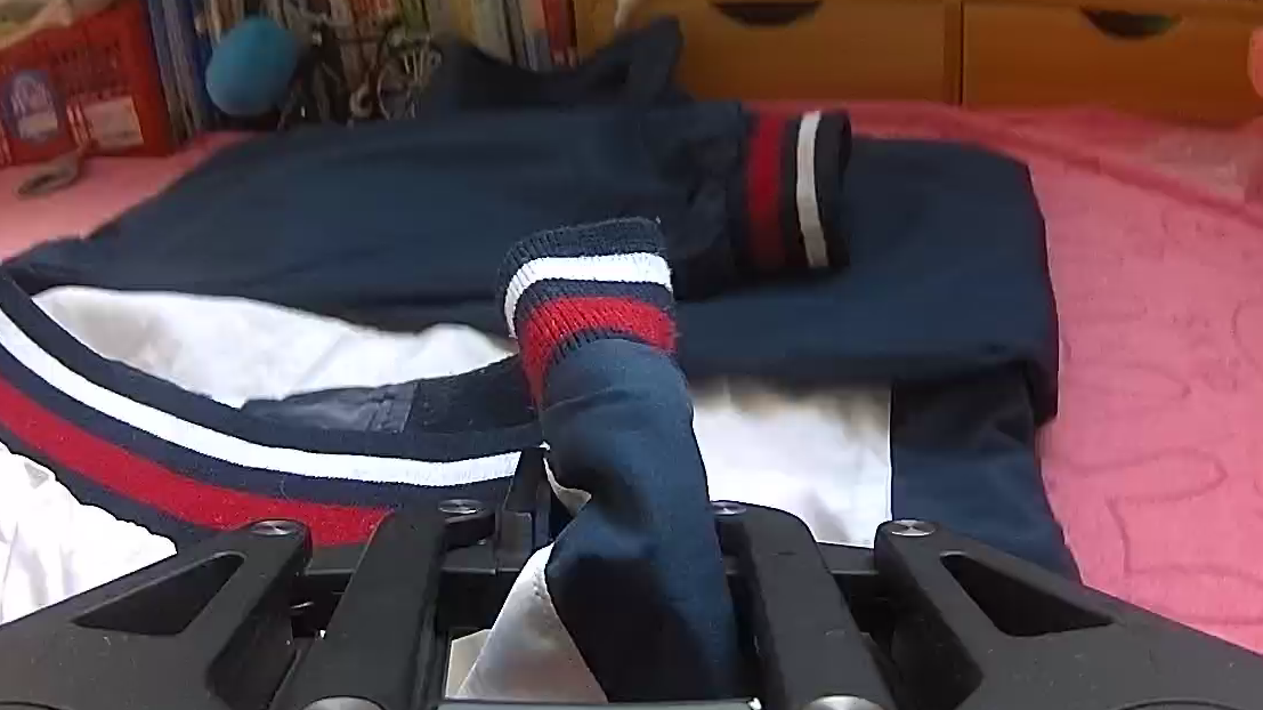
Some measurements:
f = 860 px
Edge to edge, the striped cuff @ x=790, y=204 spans 4 centimetres.
